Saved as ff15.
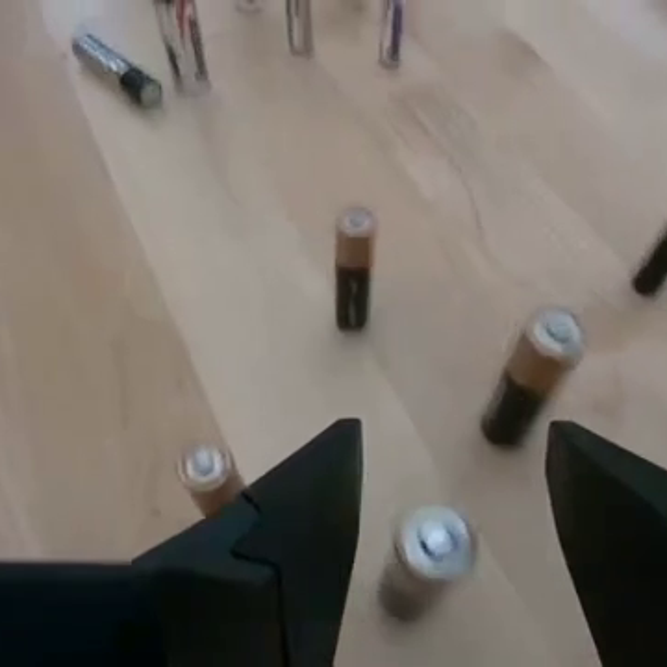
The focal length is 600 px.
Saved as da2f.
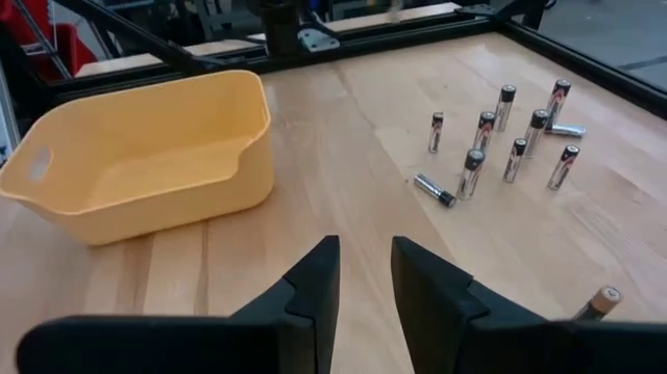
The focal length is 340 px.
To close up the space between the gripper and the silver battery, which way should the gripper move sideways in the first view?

Left.

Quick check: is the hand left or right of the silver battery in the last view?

Left.

